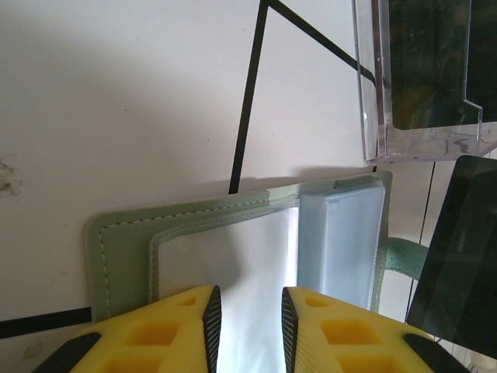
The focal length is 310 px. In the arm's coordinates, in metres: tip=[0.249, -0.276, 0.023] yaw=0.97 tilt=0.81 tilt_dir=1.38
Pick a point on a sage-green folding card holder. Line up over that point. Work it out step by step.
Sage-green folding card holder: at (119, 236)
Going straight down, the gripper lands at: (220, 283)
Error right in the image ≈ -0.034 m
Error up in the image ≈ 0.024 m
Image right, in the arm's axes = (cos(yaw), sin(yaw)) = (cos(0.97), sin(0.97)) = (0.565, 0.825)
Image up, in the arm's axes = (-sin(yaw), cos(yaw)) = (-0.825, 0.565)
Move = error right · image right + error up · image up = -0.034 · (0.565, 0.825) + 0.024 · (-0.825, 0.565) = (-0.039, -0.014) m
New position = tip + move = (0.249, -0.276) + (-0.039, -0.014) = (0.210, -0.290) m
Distance to move = √((-0.039)² + (-0.014)²) = 0.041 m
Lined up already (within 0.02 m)? 0.041 ≥ 0.02, so no
